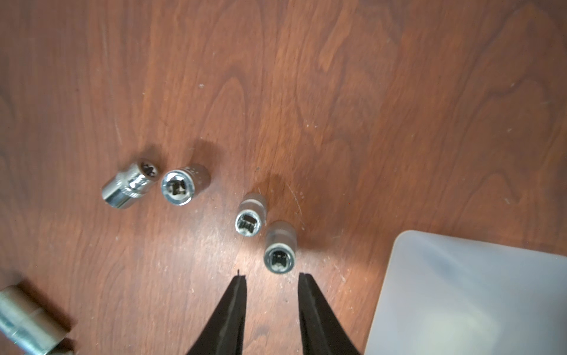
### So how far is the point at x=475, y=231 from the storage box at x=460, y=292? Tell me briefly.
Straight line: 0.036 metres.

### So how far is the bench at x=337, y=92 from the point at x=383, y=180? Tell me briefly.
Straight line: 0.051 metres.

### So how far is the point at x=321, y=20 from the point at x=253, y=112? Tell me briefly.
Straight line: 0.053 metres.

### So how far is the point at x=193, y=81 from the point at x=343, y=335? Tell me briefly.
Straight line: 0.118 metres.

